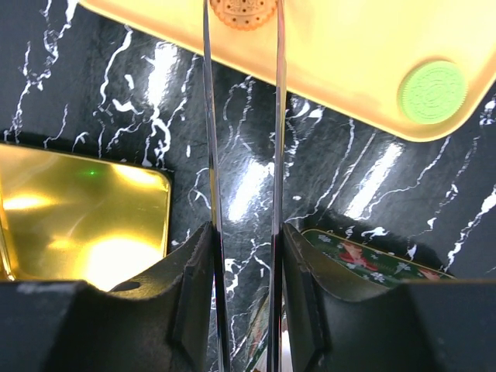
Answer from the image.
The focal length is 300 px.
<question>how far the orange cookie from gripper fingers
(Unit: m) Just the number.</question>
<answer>0.145</answer>
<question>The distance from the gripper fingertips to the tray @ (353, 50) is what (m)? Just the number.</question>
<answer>0.154</answer>
